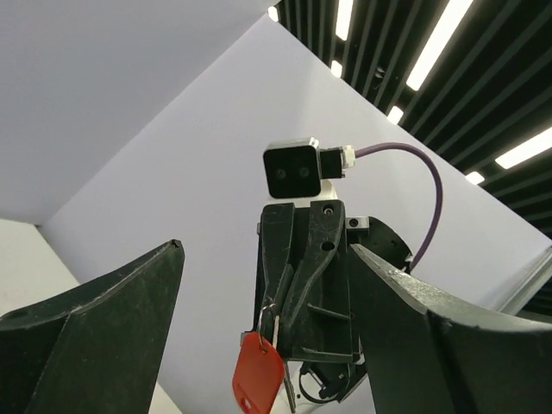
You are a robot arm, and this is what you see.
How far away from the fingertips is the red key? Answer in centimetres. Roughly is fine. Use a full sentence.
=> From the end effector fingertips to the red key it is 5 cm.
